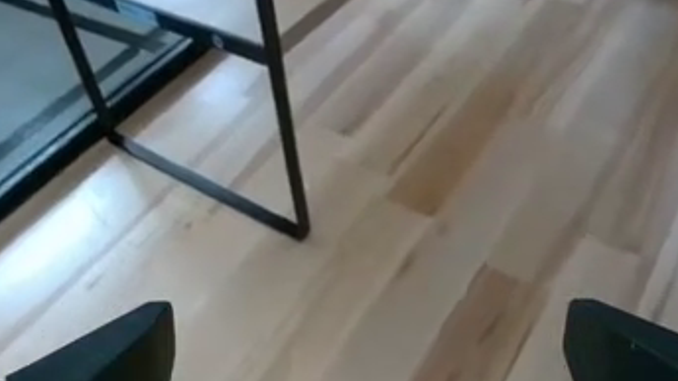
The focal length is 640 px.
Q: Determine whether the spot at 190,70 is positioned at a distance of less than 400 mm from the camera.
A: No.
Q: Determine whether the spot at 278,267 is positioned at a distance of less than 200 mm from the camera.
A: No.
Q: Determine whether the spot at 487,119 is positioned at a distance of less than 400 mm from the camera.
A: No.
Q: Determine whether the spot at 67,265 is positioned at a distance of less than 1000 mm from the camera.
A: Yes.
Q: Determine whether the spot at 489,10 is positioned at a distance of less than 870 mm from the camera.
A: Yes.
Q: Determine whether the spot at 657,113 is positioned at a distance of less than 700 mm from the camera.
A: Yes.
